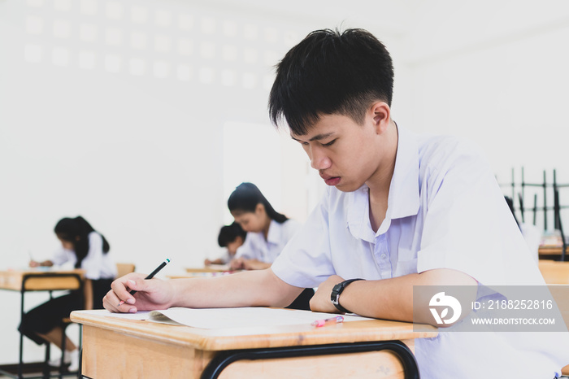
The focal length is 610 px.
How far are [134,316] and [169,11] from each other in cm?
524

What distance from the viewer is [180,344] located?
2.53 feet

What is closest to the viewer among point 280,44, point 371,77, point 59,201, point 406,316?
point 406,316

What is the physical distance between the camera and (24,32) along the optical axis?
5242mm

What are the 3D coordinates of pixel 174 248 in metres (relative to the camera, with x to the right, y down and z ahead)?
(-1.04, 0.55, 5.70)

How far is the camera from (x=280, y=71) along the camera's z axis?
1223 millimetres

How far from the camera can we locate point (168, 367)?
2.72ft

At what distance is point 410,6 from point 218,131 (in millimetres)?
2723

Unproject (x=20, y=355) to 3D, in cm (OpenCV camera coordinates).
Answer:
(-175, 110, 402)

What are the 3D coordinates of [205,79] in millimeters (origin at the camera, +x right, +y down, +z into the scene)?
(-790, -1098, 6043)

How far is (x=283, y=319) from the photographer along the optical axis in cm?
100

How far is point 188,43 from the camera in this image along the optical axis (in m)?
5.95

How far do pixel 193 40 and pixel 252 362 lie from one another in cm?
550

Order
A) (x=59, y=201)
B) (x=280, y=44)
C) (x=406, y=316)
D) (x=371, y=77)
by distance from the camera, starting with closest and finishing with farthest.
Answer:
(x=406, y=316)
(x=371, y=77)
(x=59, y=201)
(x=280, y=44)

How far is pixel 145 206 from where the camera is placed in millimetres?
5594

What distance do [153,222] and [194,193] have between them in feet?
1.63

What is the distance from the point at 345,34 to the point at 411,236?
426 millimetres

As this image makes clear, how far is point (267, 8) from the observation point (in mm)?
6172

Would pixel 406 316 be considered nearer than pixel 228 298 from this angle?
Yes

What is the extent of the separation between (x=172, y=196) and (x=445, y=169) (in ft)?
15.8

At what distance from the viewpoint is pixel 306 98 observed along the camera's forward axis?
114 cm

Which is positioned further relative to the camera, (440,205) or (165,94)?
(165,94)

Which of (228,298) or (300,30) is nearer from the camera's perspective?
(228,298)
